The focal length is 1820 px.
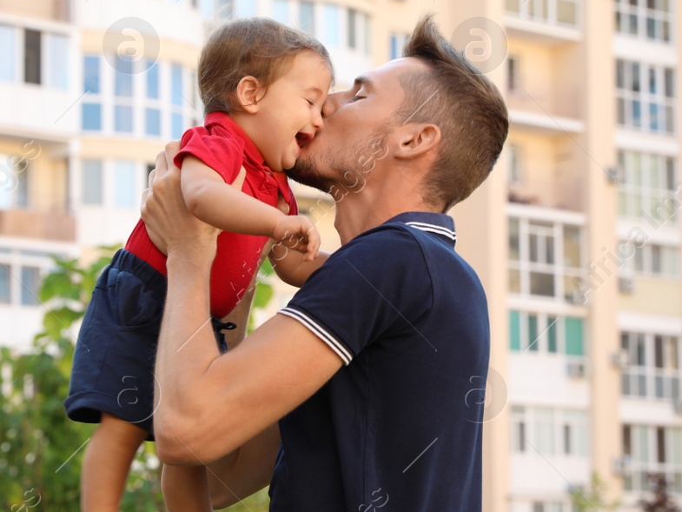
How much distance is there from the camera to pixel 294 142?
13.7 ft

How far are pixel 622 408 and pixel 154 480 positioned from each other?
3128cm

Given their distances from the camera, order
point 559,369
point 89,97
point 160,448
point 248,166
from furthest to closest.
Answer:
point 559,369
point 89,97
point 248,166
point 160,448

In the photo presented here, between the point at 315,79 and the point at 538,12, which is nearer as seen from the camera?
the point at 315,79

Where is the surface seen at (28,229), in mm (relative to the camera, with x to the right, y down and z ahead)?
(-6827, -587, 39559)

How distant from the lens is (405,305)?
3.53 meters

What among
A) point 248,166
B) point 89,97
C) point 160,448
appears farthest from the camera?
point 89,97

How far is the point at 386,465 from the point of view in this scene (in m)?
3.50

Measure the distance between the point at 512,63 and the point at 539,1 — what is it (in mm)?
1890

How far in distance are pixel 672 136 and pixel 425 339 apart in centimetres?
4890

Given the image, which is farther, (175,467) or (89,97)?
(89,97)

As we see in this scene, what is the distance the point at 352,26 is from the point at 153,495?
28903 millimetres

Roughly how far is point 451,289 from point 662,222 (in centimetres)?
4757

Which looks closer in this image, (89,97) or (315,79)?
(315,79)

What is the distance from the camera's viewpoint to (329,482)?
138 inches

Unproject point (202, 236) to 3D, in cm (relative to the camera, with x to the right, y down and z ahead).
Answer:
(-28, -4, 369)

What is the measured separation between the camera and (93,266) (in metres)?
18.1

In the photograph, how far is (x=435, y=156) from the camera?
3915mm

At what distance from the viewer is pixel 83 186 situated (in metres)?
40.2

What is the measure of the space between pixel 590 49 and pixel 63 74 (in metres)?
16.5

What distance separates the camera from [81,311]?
55.9ft

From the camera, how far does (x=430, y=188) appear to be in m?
3.91

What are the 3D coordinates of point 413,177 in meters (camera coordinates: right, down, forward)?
(0.16, -0.17, 3.91)
